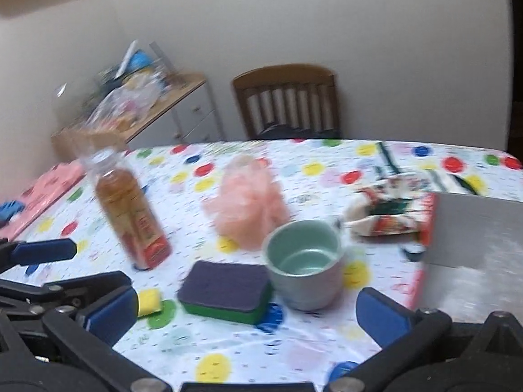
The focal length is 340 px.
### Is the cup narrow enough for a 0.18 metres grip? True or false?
true

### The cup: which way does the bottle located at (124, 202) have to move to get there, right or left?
right

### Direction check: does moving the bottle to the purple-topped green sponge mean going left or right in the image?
right

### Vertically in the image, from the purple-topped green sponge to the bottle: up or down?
up

